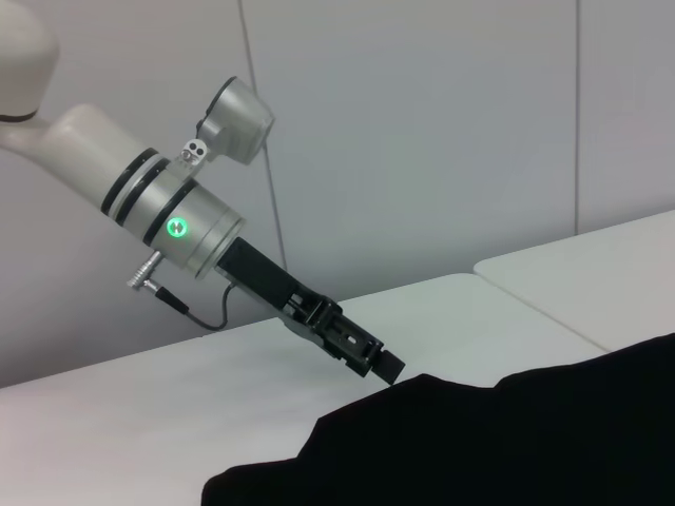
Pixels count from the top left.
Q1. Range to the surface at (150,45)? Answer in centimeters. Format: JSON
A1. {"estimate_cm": 67.8}

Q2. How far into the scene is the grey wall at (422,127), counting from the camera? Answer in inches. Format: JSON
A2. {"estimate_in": 30.5}

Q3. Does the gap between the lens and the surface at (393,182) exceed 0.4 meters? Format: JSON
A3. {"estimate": true}

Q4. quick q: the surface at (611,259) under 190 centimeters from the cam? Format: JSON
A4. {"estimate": true}

